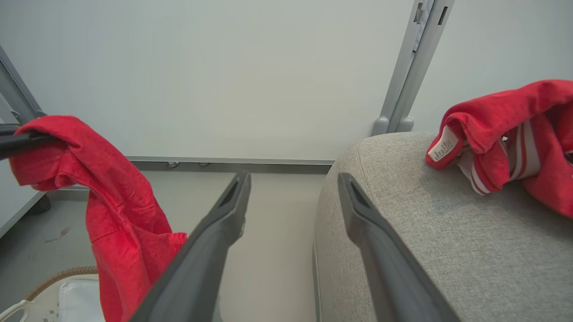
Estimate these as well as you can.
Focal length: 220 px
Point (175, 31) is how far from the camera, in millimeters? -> ~471 millimeters.
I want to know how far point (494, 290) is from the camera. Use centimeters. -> ~15.5 centimeters.
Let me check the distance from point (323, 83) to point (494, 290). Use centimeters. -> ~49.1 centimeters.
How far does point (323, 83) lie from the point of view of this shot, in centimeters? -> ~54.6 centimeters.
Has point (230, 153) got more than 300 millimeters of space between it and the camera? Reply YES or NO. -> YES.
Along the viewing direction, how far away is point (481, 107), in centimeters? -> ~16.6 centimeters.
